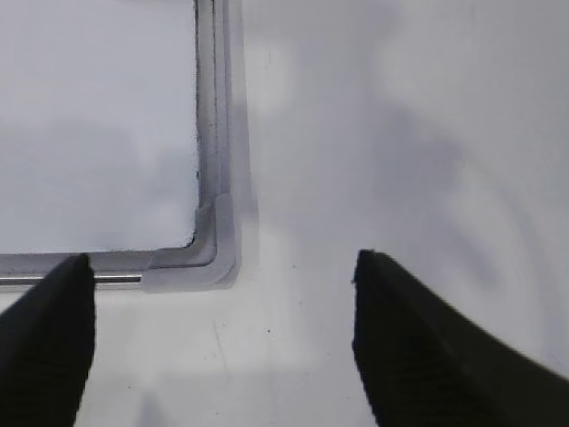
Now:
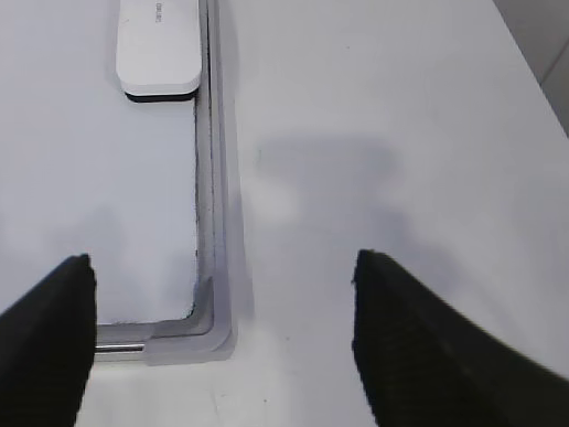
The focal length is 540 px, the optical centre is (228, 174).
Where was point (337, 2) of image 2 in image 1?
out of view
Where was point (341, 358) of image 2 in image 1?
[350, 287]
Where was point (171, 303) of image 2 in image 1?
[170, 229]
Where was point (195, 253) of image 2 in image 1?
[196, 174]
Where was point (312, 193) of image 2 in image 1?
[327, 105]
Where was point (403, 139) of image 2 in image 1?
[432, 41]
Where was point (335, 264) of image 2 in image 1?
[349, 186]
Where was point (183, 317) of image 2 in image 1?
[183, 245]
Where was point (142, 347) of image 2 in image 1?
[140, 277]
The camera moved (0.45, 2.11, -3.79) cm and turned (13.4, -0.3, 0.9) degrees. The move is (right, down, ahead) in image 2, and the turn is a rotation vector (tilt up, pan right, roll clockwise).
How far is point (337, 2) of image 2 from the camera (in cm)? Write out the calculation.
In image 1: out of view, so can't triangulate
Depth by eye ~ 48.5 cm
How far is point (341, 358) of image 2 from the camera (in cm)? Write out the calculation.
In image 1: (350, 287)
Lens distortion: small
Corrected for the turn = (350, 287) rotated by (-13.4, 0.3, -0.9) degrees = (366, 426)
Parallax in y = 426 - 358 = 68 px
Pixels from centre = 426 - 174 = 252 px
Depth = (focal length * move down - pixels from centre * move ahead) / parallax = (540 * 2.11 - 252 * (-3.79)) / 68 = (1139.4 - (-955.08)) / 68 = 2094.48 / 68 = 30.8 cm
